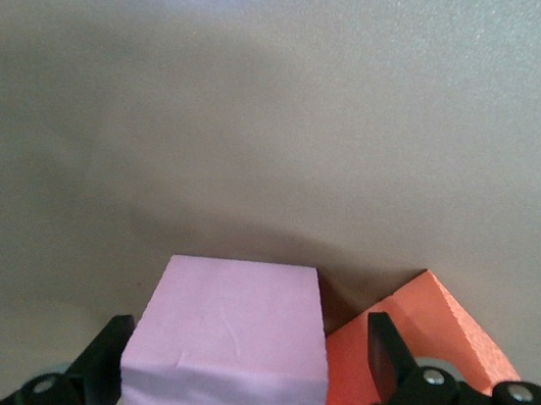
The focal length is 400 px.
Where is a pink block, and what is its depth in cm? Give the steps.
Position in the image: (228, 341)
Edges: (132, 336), (324, 336)
Apparent size = 324 - 132 = 192 px
Real size ~ 6.2 cm
Depth = focal length * real size / apparent size = 400 * 6.2 / 192 = 12.9 cm
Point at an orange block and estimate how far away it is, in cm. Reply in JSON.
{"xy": [436, 328], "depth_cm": 13.7}
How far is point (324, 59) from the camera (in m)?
0.141
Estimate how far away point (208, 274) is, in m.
0.157
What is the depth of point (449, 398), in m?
0.096
